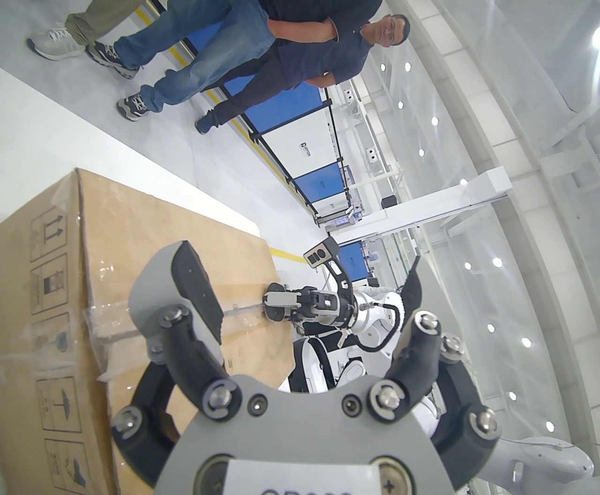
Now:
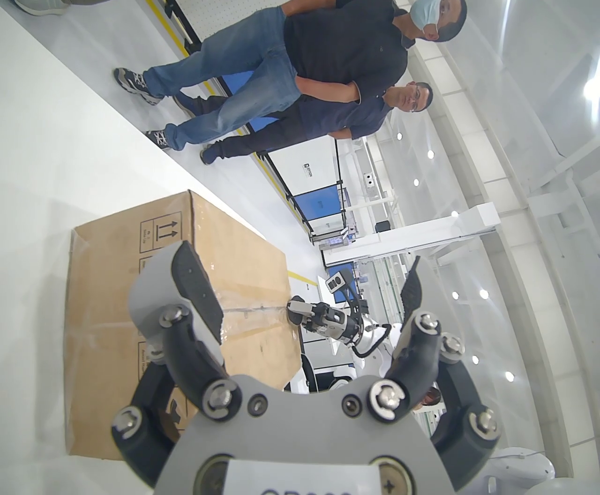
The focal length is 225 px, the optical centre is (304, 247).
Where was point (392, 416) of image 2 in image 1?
on the gripper
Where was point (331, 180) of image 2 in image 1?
[331, 158]
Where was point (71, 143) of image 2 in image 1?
out of view
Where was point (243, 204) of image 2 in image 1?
[240, 192]
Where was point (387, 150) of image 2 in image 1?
[389, 121]
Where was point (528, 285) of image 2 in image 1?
[544, 250]
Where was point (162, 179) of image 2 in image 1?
[107, 167]
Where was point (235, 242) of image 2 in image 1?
[175, 234]
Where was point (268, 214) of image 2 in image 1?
[268, 200]
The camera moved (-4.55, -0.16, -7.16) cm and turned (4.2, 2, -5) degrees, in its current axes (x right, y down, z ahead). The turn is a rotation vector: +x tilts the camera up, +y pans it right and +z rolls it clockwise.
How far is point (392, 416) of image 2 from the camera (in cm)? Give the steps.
In image 1: it moves with the camera, so can't triangulate
Depth ≈ 5.2 cm
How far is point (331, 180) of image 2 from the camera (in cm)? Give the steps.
In image 1: (331, 158)
Lens distortion: small
Without the rotation = (331, 158) rotated by (-4.2, -2, 5) degrees = (329, 179)
Disparity in x = 329 - 331 = -2 px, too small to triangulate
Depth ≈ 397.7 cm
